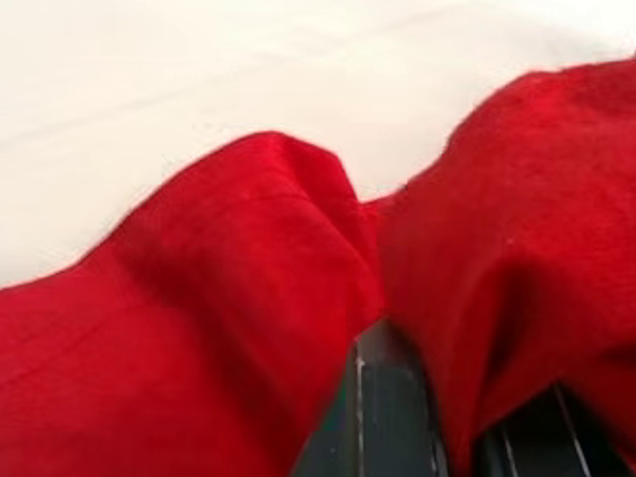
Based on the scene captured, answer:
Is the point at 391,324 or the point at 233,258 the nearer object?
the point at 391,324

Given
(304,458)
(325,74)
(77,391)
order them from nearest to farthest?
(304,458)
(77,391)
(325,74)

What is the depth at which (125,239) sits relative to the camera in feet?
0.480

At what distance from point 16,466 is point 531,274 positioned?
85 mm

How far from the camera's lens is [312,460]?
0.065 metres

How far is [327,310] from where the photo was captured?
13.2 centimetres

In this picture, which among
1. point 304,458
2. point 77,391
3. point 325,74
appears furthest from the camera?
point 325,74

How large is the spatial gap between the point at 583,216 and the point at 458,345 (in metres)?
0.015

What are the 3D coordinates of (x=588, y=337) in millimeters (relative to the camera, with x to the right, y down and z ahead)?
(22, 8, 61)

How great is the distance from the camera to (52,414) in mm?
118

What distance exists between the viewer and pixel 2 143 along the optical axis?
0.162m

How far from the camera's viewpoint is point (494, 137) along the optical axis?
0.083m

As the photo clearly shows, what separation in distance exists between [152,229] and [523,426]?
95 millimetres

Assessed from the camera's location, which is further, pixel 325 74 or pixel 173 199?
pixel 325 74

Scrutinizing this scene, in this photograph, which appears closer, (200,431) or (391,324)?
(391,324)

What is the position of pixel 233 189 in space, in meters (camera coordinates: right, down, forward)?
(-0.016, -0.009, 0.146)

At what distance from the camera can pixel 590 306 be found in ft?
0.199

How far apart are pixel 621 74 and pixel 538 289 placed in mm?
35

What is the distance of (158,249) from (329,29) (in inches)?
4.83

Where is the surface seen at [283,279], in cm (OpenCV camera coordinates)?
(-0.6, 0.8, 13.9)

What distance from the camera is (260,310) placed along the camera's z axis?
0.136 meters

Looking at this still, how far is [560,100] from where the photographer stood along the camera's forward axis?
0.085 metres

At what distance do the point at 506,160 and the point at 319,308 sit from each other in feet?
0.205
